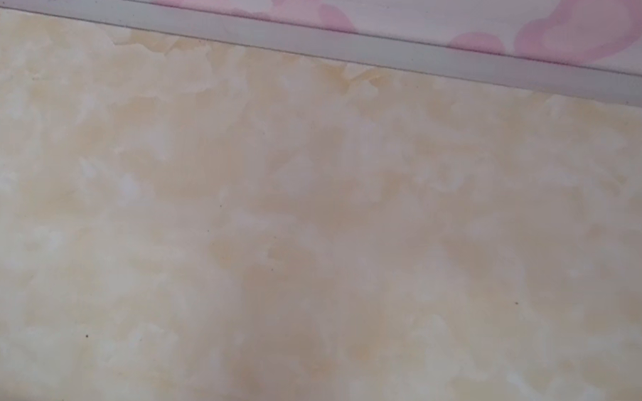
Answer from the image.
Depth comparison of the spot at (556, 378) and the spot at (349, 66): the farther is the spot at (349, 66).
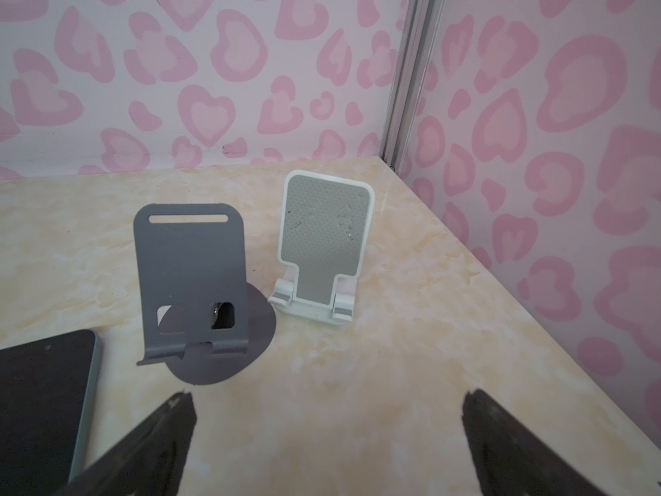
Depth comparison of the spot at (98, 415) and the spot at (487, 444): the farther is the spot at (98, 415).
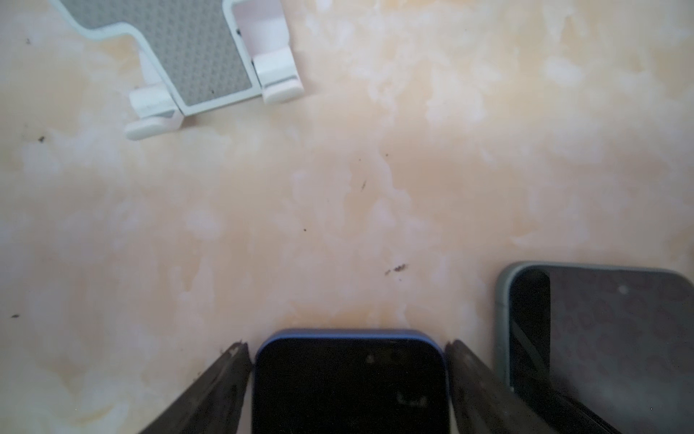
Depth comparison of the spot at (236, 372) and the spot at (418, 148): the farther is the spot at (418, 148).
